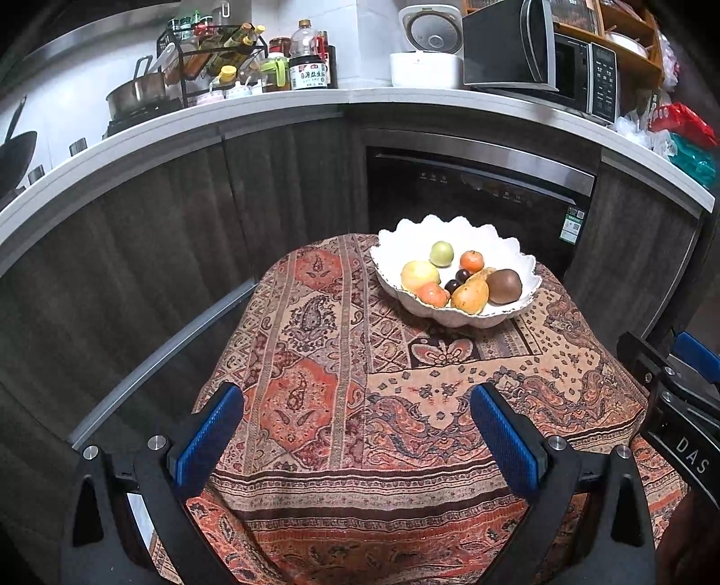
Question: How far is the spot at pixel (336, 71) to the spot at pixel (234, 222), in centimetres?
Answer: 67.1 cm

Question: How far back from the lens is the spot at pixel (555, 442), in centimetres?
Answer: 6.3 cm

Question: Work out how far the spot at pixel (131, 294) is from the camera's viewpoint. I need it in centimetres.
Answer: 35.9 cm

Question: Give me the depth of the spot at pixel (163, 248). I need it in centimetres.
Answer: 38.9 cm

